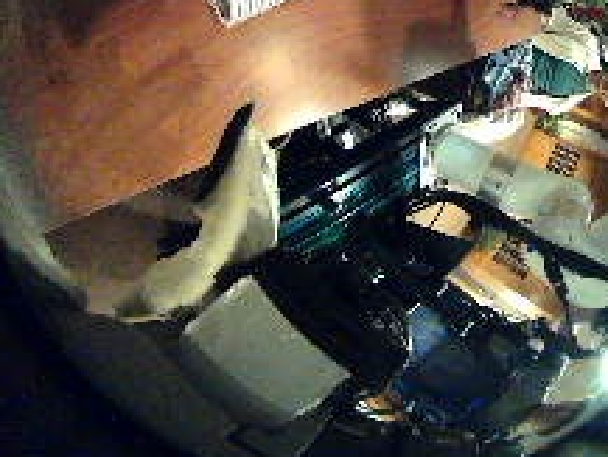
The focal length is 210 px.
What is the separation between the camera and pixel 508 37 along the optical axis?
160 millimetres

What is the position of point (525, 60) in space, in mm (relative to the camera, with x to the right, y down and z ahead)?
(915, -557, 362)

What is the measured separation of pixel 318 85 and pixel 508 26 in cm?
42.9

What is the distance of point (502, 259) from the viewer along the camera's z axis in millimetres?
3512

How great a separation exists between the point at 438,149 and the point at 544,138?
240.79 inches

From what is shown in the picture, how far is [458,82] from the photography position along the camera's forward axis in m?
0.525

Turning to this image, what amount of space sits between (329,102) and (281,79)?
1.90 inches

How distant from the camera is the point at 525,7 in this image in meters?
0.059

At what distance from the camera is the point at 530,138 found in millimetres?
3041

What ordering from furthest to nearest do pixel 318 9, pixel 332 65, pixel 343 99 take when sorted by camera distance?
pixel 343 99, pixel 332 65, pixel 318 9

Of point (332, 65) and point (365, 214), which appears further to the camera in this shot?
point (365, 214)

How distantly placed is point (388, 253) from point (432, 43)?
0.322m

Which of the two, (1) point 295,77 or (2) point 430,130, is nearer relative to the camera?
(1) point 295,77

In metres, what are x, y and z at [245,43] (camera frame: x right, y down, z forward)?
(-0.048, -0.112, 0.105)

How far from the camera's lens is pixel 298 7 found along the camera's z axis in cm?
9.2

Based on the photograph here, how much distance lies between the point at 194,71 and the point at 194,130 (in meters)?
0.042

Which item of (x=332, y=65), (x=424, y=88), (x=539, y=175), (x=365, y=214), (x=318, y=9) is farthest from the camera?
(x=424, y=88)

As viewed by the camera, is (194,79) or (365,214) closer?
(194,79)

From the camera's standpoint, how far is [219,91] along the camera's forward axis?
0.413 ft

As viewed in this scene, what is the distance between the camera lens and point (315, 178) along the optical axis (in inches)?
12.14

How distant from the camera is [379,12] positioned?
0.104 meters

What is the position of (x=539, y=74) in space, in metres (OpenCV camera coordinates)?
(1.095, -0.544, 0.404)

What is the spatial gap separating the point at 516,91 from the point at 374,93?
803 mm
